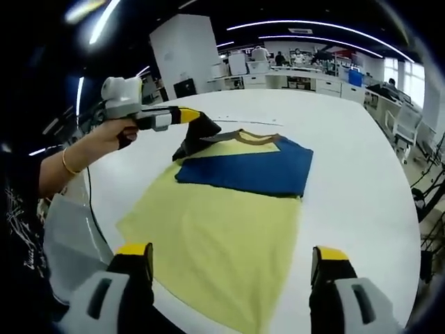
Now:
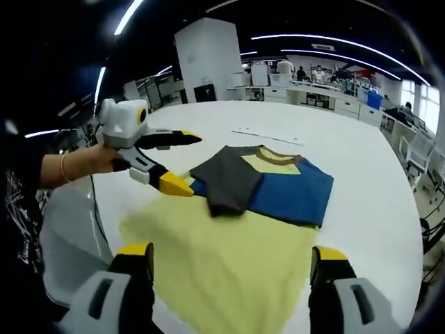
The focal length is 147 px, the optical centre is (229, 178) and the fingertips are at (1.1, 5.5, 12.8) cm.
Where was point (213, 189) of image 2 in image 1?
[198, 174]
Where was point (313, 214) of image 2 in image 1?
[294, 185]
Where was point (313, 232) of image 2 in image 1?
[296, 202]
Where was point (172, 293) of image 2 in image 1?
[172, 279]
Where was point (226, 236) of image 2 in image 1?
[214, 216]
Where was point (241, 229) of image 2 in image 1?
[228, 208]
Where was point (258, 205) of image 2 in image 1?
[241, 183]
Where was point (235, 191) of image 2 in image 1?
[218, 174]
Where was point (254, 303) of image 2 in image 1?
[247, 276]
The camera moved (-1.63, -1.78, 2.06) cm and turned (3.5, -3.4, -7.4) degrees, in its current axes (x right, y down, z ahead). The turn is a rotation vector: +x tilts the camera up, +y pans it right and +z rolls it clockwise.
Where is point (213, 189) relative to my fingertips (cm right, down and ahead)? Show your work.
Same point in image 1: (198, 174)
Lens distortion: small
Without the rotation = (198, 174) rotated by (-3.5, 3.4, 7.4) degrees = (207, 180)
Parallax in y = 180 − 189 = -9 px, too small to triangulate
Depth by eye ≈ 31.8 cm
Right of the camera = (x − centre x) × depth / focal length = (213 − 229) × 31.8 / 147 = -3.5 cm
Down from the camera = (y − centre y) × depth / focal length = (189 − 178) × 31.8 / 147 = 2.4 cm
Offset = (right, down, depth) − fingertips = (-3.5, 2.4, 31.8) − (1.1, 5.5, 12.8) = (-4.6, -3.1, 19.0) cm
Between the fingers? no
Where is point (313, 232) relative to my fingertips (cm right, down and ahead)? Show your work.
Same point in image 1: (296, 202)
Lens distortion: too large to triangulate
Depth by eye ≈ 20.5 cm
Right of the camera ≈ 14.2 cm
Down from the camera ≈ 9.0 cm
Offset = (right, down, depth) − fingertips = (14.2, 9.0, 20.5) − (1.1, 5.5, 12.8) = (13.1, 3.5, 7.7) cm
Between the fingers? no
